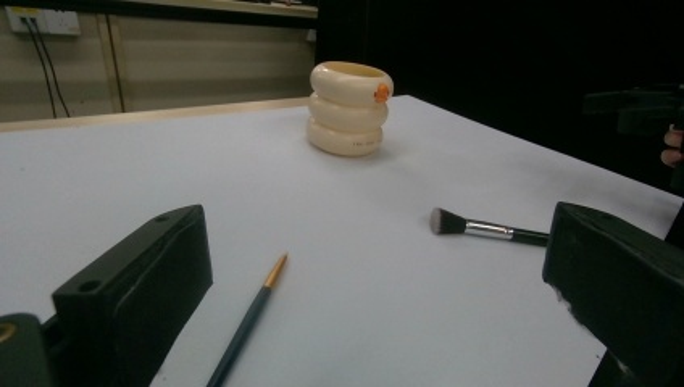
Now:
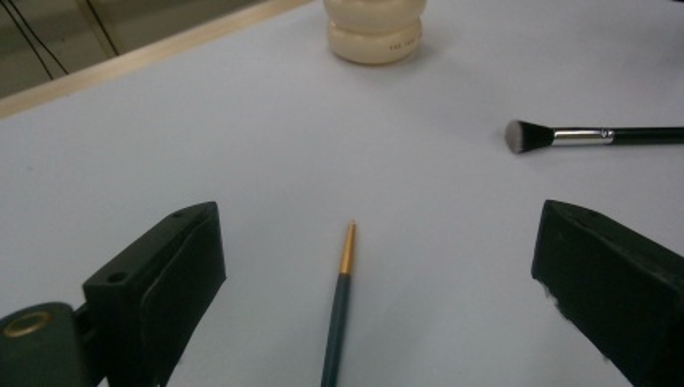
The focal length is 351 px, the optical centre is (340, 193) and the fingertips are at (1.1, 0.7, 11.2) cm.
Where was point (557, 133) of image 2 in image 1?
[469, 223]
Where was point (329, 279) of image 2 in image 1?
[253, 288]
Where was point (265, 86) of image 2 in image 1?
[245, 152]
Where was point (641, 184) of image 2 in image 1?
[529, 272]
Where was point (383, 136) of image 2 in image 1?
[331, 203]
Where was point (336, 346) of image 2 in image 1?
[239, 342]
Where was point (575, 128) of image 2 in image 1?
[483, 222]
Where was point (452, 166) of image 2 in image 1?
[381, 234]
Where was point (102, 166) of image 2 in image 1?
[84, 178]
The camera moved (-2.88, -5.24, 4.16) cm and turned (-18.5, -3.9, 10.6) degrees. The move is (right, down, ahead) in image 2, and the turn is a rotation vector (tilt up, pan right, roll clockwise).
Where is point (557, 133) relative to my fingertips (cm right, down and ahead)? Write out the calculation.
In image 1: (469, 223)
Lens distortion: small
Without the rotation = (469, 223) rotated by (18.5, 3.9, -10.6) degrees = (495, 79)
Disparity in x = 495 - 557 = -62 px
Pixels from centre = 495 - 340 = 155 px
Depth = (focal length * move right - pixels from centre * move ahead) / disparity = (351 * (-2.88) - 155 * 4.16) / (-62) = (-1010.88 - 644.8) / (-62) = -1655.68 / (-62) = 26.7 cm
Right of the camera = (x - centre x) * depth / focal length = (557 - 340) * 26.7 / 351 = 16.5 cm
Down from the camera = (y - centre y) * depth / focal length = (133 - 193) * 26.7 / 351 = -4.6 cm
From the fingertips = (right, down, depth) - fingertips = (16.5, -4.6, 26.7) - (1.1, 0.7, 11.2) = (15.4, -5.3, 15.5) cm
If I closed now, would that point be between the fingertips? no
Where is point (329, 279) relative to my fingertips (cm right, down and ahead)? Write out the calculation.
In image 1: (253, 288)
Lens distortion: small
Without the rotation = (253, 288) rotated by (18.5, 3.9, -10.6) degrees = (289, 184)
Disparity in y = 184 - 279 = -95 px
Pixels from centre = 184 - 193 = -9 px
Depth = (focal length * move down - pixels from centre * move ahead) / disparity = (351 * (-5.24) - (-9) * 4.16) / (-95) = (-1839.24 - (-37.44)) / (-95) = -1801.8 / (-95) = 19.0 cm
Right of the camera = (x - centre x) * depth / focal length = (329 - 340) * 19.0 / 351 = -0.6 cm
Down from the camera = (y - centre y) * depth / focal length = (279 - 193) * 19.0 / 351 = 4.7 cm
From the fingertips = (right, down, depth) - fingertips = (-0.6, 4.7, 19.0) - (1.1, 0.7, 11.2) = (-1.7, 4.0, 7.8) cm
If I closed now, would that point be between the fingertips? no
